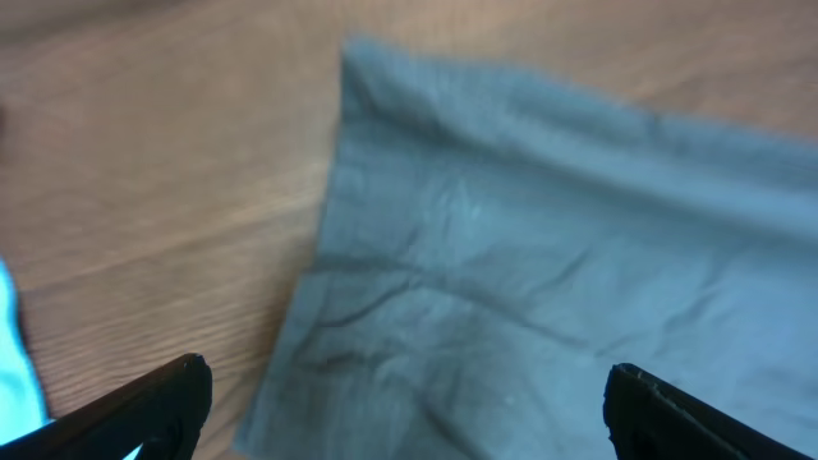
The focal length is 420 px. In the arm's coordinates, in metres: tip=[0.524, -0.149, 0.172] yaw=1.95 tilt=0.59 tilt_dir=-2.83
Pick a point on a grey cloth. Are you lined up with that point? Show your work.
Grey cloth: at (569, 234)
Where the gripper would land: (395, 319)
Error right in the image: about 0.115 m
Error up in the image: about 0.057 m
Image right, in the arm's axes = (cos(yaw), sin(yaw)) = (cos(1.95), sin(1.95)) = (-0.370, 0.929)
Image up, in the arm's axes = (-sin(yaw), cos(yaw)) = (-0.929, -0.370)
Move = error right * image right + error up * image up = 0.115 * (-0.370, 0.929) + 0.057 * (-0.929, -0.370) = (-0.096, 0.086) m
Target = tip + move = (0.524, -0.149) + (-0.096, 0.086) = (0.428, -0.063) m
Distance to move = sqrt((-0.096)^2 + 0.086^2) = 0.129 m
Lined up (within 0.02 m)? 0.129 >= 0.02, so no
